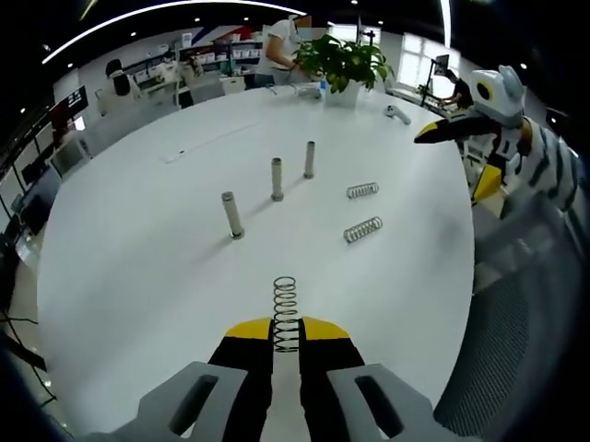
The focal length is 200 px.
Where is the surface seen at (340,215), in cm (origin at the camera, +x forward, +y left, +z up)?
(24.3, -6.4, 1.8)

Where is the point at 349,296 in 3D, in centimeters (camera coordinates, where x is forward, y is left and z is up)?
(17.2, -5.7, -6.4)

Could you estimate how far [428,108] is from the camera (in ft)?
6.392

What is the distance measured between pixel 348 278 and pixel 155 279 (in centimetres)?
21.1

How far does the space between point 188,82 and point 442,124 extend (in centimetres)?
248.9

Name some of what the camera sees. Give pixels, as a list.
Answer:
- potted plant (346, 60)

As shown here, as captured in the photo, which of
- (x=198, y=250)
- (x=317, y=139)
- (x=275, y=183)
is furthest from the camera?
(x=317, y=139)

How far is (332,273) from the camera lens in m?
0.189

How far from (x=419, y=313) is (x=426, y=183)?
0.271 meters

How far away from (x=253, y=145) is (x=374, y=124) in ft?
1.382

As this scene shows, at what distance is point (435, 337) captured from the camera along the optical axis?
0.440 feet

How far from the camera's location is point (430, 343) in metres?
0.131

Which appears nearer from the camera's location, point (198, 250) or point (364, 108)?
point (198, 250)

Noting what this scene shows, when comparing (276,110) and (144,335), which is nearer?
(144,335)

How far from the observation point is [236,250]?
207mm

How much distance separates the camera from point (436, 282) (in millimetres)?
176

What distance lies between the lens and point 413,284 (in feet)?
0.581

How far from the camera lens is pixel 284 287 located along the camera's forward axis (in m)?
0.179
